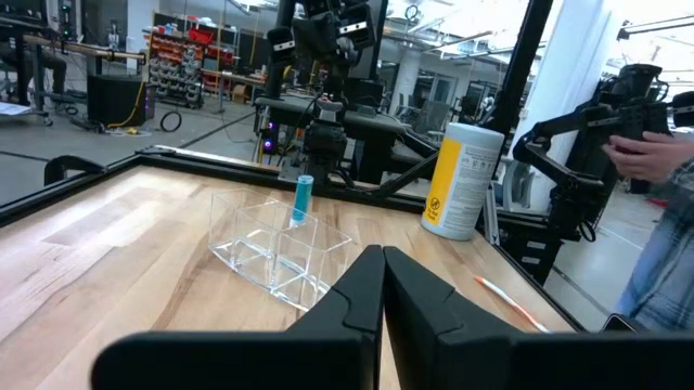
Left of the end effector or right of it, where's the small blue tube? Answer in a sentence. Measured against the claw, the small blue tube lies left.
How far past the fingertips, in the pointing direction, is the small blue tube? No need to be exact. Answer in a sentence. Along where the gripper points, the separation between its tips and the small blue tube is 324 mm.
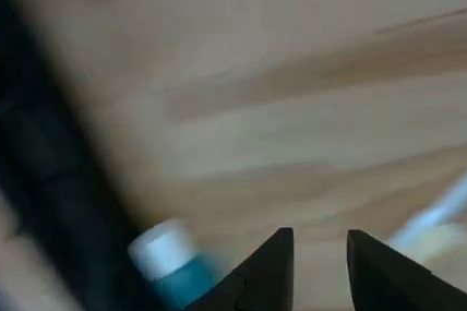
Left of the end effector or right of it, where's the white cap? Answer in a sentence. Measured against the claw, the white cap lies left.
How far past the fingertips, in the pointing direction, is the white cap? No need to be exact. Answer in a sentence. Along where the gripper points, the separation between its tips and the white cap is 61 mm.
